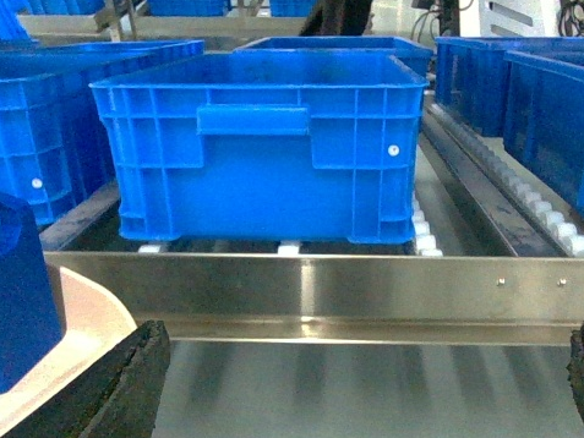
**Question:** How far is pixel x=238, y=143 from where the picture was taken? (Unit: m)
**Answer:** I'd estimate 0.47 m.

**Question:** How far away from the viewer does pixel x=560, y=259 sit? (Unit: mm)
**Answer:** I'd estimate 436 mm.

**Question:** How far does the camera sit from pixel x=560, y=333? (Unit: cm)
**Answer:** That's 47 cm.

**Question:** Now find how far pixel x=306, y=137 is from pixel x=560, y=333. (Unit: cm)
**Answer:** About 32 cm.

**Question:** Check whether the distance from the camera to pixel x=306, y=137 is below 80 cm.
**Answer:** Yep.

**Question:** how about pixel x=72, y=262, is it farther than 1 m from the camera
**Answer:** Nope.

